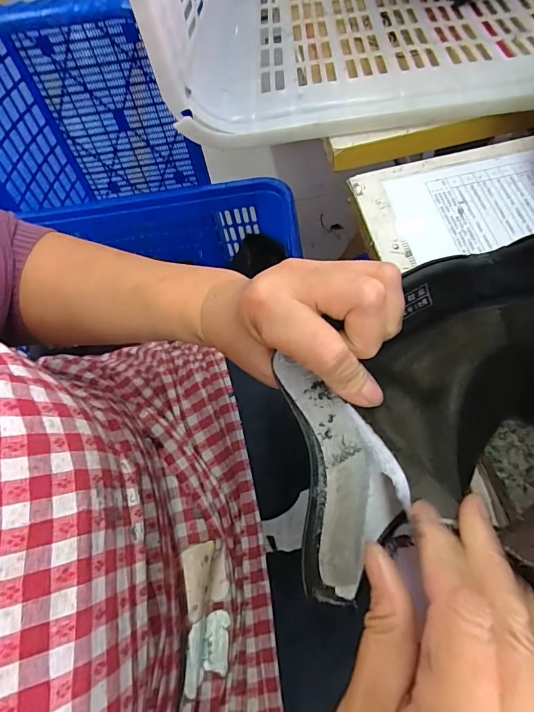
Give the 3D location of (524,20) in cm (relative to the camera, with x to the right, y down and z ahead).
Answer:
(35.8, -46.5, 52.3)

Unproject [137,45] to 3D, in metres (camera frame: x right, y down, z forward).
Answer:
(-0.331, -0.798, 1.026)

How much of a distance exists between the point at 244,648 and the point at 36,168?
4.037 feet

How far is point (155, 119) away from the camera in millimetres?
1212

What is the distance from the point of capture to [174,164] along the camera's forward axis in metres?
1.345

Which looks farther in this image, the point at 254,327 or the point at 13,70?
the point at 13,70

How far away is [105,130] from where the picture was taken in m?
1.228

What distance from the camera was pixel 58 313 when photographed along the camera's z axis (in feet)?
1.059

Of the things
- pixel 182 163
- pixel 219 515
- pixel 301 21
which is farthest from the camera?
pixel 182 163

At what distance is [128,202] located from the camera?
997 millimetres

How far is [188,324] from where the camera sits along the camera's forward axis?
0.937 ft

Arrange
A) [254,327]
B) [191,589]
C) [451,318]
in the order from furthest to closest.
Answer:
[191,589] > [451,318] > [254,327]

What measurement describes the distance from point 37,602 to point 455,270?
0.798ft

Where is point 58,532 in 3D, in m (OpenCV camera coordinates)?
(-0.088, 0.072, 0.201)

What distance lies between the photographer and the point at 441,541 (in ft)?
0.590

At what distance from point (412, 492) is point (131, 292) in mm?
210

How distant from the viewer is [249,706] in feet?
1.206

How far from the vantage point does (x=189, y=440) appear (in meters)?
0.439

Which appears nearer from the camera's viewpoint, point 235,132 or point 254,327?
point 254,327

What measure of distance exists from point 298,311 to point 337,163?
1.286 ft

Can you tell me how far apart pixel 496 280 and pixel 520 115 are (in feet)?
1.251

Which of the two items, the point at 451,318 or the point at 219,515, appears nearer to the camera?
the point at 451,318

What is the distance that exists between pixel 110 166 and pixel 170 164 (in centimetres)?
18.5
